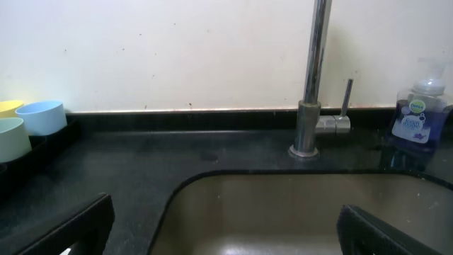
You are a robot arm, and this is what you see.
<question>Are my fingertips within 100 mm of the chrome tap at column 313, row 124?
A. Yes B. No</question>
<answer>B</answer>
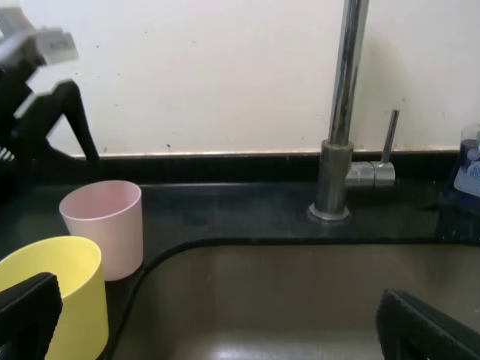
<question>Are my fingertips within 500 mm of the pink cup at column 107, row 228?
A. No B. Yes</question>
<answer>B</answer>
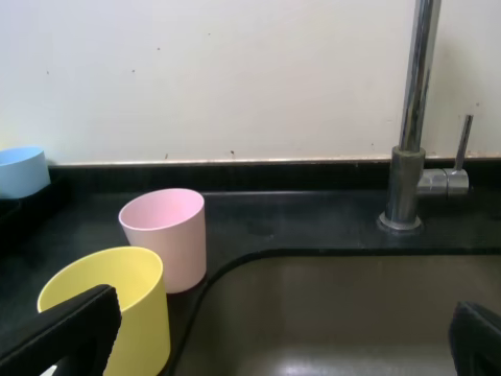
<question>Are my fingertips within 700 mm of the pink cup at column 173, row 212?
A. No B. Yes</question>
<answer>B</answer>
